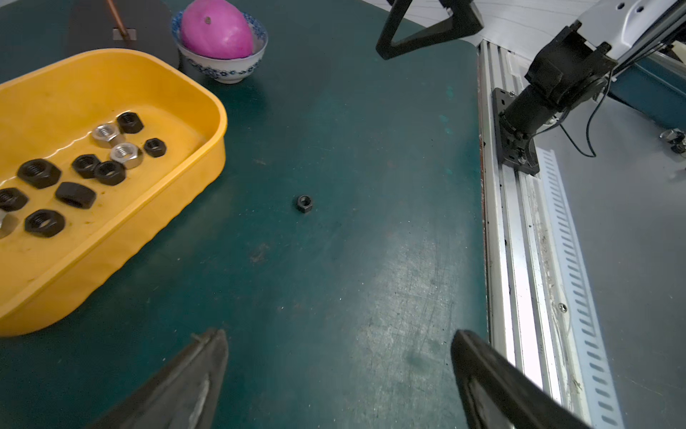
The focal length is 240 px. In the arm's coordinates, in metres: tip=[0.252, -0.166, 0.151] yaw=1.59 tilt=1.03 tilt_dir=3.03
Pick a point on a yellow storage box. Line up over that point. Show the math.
Yellow storage box: pixel (58, 102)
Going straight down, the gripper lands at: (306, 355)
Gap right in the image ≈ -0.256 m
Gap up in the image ≈ 0.195 m
Image right, in the arm's axes = (cos(yaw), sin(yaw)) = (cos(1.59), sin(1.59)) = (-0.019, 1.000)
Image up, in the arm's axes = (-sin(yaw), cos(yaw)) = (-1.000, -0.019)
Move = gap right × image right + gap up × image up = -0.256 × (-0.019, 1.000) + 0.195 × (-1.000, -0.019) = (-0.190, -0.260) m
Goal = tip + move = (0.252, -0.166) + (-0.190, -0.260) = (0.062, -0.426) m
Distance to move = √((-0.190)² + (-0.260)²) = 0.322 m
Already lined up (within 0.02 m)? 0.322 ≥ 0.02, so no
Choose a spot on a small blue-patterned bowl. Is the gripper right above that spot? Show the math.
Small blue-patterned bowl: pixel (225, 70)
Going straight down, the gripper lands at: (306, 355)
Gap right in the image ≈ -0.126 m
Gap up in the image ≈ 0.285 m
Image right, in the arm's axes = (cos(yaw), sin(yaw)) = (cos(1.59), sin(1.59)) = (-0.019, 1.000)
Image up, in the arm's axes = (-sin(yaw), cos(yaw)) = (-1.000, -0.019)
Move = gap right × image right + gap up × image up = -0.126 × (-0.019, 1.000) + 0.285 × (-1.000, -0.019) = (-0.283, -0.131) m
Goal = tip + move = (0.252, -0.166) + (-0.283, -0.131) = (-0.031, -0.297) m
Distance to move = √((-0.283)² + (-0.131)²) = 0.312 m
Lined up (within 0.02 m)? 0.312 ≥ 0.02, so no
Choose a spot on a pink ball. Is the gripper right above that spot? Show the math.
Pink ball: pixel (215, 29)
Going straight down, the gripper lands at: (306, 355)
Gap right in the image ≈ -0.131 m
Gap up in the image ≈ 0.298 m
Image right, in the arm's axes = (cos(yaw), sin(yaw)) = (cos(1.59), sin(1.59)) = (-0.019, 1.000)
Image up, in the arm's axes = (-sin(yaw), cos(yaw)) = (-1.000, -0.019)
Move = gap right × image right + gap up × image up = -0.131 × (-0.019, 1.000) + 0.298 × (-1.000, -0.019) = (-0.296, -0.137) m
Goal = tip + move = (0.252, -0.166) + (-0.296, -0.137) = (-0.044, -0.303) m
Distance to move = √((-0.296)² + (-0.137)²) = 0.326 m
Lined up (within 0.02 m)? 0.326 ≥ 0.02, so no
